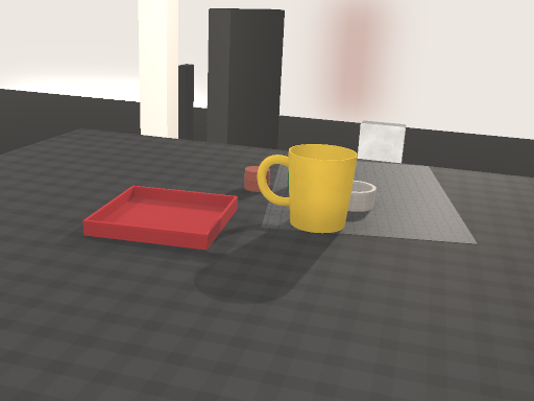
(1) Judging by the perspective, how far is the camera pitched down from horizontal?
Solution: Roughly 18 degrees.
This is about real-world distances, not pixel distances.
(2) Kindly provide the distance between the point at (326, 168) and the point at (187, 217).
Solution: Roughly 161 mm.
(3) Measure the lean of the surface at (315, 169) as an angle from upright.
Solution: Roughly 3 degrees.
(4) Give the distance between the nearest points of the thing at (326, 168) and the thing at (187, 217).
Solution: Roughly 31 mm.
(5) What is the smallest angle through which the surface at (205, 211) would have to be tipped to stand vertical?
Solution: Roughly 90 degrees.
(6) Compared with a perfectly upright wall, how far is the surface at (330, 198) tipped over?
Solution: Roughly 5 degrees.
